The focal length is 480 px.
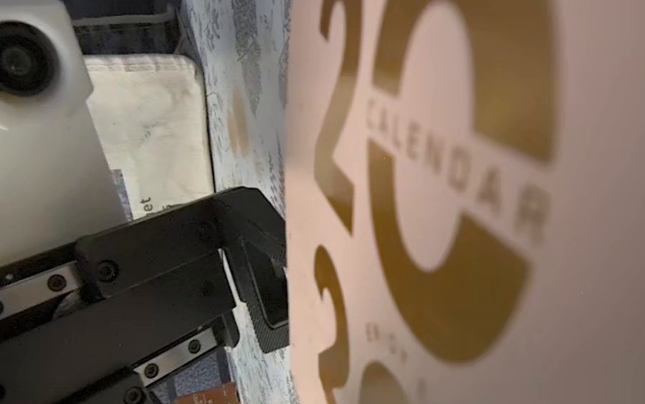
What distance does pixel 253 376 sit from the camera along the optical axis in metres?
0.462

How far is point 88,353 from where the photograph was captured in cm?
17.3

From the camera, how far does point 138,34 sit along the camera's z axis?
52.2 cm

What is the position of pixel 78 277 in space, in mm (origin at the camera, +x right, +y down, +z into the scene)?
(-89, 28, 182)

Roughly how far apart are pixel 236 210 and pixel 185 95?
29.0 cm

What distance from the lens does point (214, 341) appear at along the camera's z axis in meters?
0.219

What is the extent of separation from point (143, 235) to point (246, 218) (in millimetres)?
40

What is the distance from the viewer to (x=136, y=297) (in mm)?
189

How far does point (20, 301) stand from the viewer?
0.170 m

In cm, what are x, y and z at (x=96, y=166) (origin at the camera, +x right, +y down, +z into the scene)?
(-8.0, -1.0, 18.3)

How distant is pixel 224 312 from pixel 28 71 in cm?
10.6

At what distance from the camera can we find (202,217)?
0.210 m

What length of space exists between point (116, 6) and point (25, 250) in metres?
0.481

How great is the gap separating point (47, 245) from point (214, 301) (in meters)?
0.064

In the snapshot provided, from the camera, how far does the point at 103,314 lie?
0.588ft

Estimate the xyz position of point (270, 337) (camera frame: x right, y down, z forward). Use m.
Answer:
(-0.022, 0.056, 0.204)

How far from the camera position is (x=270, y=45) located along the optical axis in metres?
0.214

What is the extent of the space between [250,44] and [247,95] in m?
0.033
